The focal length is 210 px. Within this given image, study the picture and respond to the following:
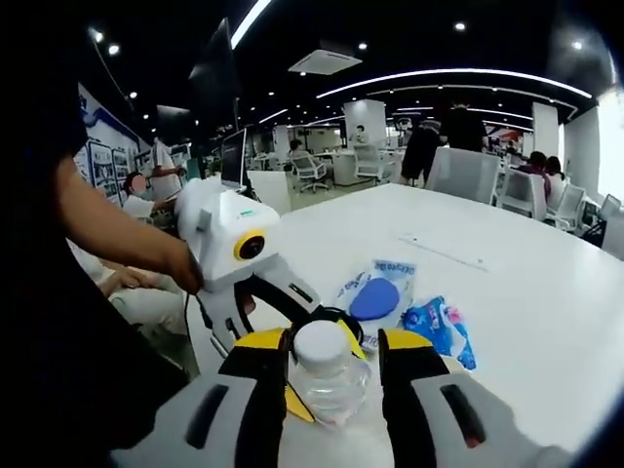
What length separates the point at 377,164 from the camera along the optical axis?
2.963m

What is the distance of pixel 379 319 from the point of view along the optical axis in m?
0.320

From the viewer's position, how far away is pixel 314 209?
0.883 m

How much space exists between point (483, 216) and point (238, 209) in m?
0.888

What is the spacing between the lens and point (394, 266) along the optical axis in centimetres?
41.9

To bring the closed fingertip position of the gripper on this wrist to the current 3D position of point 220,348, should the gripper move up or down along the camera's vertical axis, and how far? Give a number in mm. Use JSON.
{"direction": "down", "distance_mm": 37}

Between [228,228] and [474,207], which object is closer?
[228,228]

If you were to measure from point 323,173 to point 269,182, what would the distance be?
219.2 cm

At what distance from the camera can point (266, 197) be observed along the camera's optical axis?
7.021 ft

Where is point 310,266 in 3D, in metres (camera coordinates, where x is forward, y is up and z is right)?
(0.495, -0.069, -0.047)

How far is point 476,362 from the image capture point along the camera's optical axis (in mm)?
209

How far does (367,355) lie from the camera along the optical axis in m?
0.267

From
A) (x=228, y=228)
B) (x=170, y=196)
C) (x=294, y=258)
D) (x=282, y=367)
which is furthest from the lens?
(x=170, y=196)

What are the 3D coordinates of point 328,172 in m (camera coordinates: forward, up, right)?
(4.356, 1.445, -0.045)

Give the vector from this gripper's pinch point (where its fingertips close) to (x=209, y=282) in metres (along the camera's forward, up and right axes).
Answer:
(0.008, 0.022, -0.104)

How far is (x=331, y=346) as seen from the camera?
0.101 metres

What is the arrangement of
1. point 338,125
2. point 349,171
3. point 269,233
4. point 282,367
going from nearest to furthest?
point 282,367
point 269,233
point 349,171
point 338,125

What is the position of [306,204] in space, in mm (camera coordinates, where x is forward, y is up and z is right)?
(3532, 587, -408)

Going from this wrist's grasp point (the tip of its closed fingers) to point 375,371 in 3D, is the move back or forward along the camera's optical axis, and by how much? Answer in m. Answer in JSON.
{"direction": "forward", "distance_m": 0.111}

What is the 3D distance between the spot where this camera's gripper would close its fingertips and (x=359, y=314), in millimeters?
217

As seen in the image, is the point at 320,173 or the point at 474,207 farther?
the point at 320,173

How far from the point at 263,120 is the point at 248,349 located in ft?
21.191

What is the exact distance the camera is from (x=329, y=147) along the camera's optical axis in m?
5.390

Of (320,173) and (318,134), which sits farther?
(318,134)

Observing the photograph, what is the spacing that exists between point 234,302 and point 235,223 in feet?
0.227

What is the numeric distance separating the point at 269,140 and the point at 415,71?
4.396 m

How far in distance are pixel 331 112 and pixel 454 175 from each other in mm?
5396
